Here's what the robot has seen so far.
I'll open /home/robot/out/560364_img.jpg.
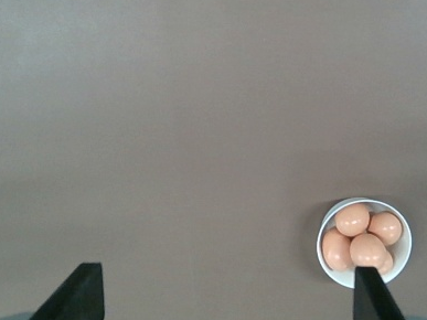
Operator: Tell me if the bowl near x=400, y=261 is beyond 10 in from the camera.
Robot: Yes.
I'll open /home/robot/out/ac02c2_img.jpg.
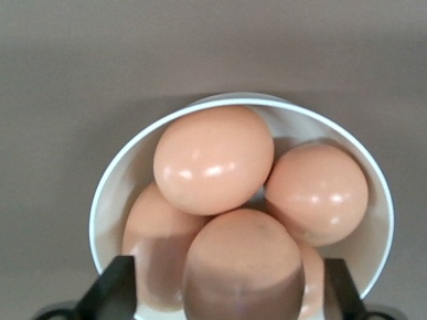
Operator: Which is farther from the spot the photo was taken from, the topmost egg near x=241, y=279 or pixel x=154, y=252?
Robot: pixel x=154, y=252
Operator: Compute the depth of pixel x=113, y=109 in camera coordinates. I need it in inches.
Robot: 7.8
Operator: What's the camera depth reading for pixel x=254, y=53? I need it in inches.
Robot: 7.2
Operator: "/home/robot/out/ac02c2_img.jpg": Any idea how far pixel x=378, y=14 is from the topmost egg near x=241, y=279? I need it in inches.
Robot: 4.8
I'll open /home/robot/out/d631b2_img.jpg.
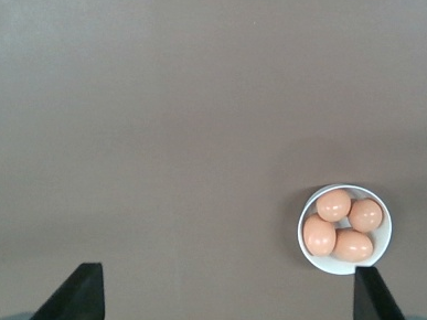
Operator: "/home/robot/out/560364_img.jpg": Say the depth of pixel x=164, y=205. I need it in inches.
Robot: 23.2
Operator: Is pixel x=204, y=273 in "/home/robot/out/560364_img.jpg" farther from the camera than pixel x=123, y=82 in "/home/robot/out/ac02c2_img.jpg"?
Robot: Yes.
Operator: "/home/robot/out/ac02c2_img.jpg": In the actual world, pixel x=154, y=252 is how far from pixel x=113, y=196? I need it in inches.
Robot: 1.1
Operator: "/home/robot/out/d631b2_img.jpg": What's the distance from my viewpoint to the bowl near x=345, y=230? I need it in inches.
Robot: 21.2
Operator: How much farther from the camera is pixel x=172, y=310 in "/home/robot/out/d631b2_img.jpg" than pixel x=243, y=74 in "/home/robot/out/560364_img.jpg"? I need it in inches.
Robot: 3.5
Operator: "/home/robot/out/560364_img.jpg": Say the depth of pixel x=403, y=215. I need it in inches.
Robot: 22.0
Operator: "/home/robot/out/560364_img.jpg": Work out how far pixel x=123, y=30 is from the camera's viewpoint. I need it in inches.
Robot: 21.3
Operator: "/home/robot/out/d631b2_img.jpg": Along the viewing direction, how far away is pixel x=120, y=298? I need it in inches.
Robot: 24.8
